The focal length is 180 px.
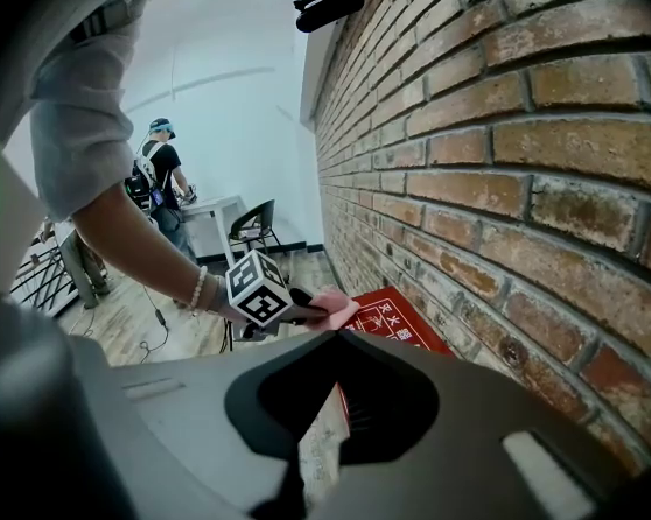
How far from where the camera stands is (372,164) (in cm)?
46.7

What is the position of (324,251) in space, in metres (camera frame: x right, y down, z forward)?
(-0.008, -0.102, 2.054)

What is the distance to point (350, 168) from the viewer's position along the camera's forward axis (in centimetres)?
67.7

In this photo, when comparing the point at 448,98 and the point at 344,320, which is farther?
the point at 344,320

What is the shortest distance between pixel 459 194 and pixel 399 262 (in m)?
0.241

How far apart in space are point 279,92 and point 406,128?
6.496 feet

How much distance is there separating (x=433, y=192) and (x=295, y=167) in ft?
5.909

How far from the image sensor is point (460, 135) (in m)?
0.169

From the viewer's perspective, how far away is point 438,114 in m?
0.191

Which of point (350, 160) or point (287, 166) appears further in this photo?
point (287, 166)

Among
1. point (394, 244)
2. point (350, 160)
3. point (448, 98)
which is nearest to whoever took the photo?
point (448, 98)

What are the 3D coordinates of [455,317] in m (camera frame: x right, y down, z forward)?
(0.218, 0.103, 0.249)

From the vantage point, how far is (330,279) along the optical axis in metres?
1.595

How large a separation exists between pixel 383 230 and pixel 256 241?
189.0cm

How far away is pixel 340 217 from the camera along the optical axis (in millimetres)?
1030

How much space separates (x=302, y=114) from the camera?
131.2 cm

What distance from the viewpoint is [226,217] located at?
1.837 m

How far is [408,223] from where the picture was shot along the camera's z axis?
13.98 inches

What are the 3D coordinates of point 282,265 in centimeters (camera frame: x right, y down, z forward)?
(-47.1, 6.0, 193.3)

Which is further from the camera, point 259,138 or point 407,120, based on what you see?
point 259,138

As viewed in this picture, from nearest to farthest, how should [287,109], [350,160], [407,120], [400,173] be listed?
1. [407,120]
2. [400,173]
3. [350,160]
4. [287,109]

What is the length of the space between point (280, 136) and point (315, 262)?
141.0 centimetres

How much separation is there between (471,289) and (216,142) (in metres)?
2.351
